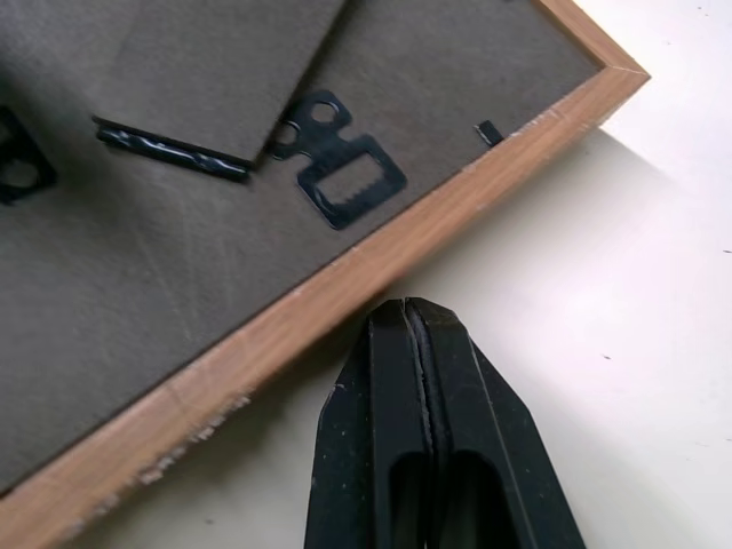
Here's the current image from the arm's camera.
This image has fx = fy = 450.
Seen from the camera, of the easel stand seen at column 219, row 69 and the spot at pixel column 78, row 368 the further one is the easel stand seen at column 219, row 69.
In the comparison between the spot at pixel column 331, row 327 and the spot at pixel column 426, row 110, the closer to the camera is the spot at pixel column 331, row 327.
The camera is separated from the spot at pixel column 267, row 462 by 3.4 inches.
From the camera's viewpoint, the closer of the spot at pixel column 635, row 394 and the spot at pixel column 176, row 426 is the spot at pixel column 176, row 426.
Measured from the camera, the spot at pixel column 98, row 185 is 3.6 inches away.
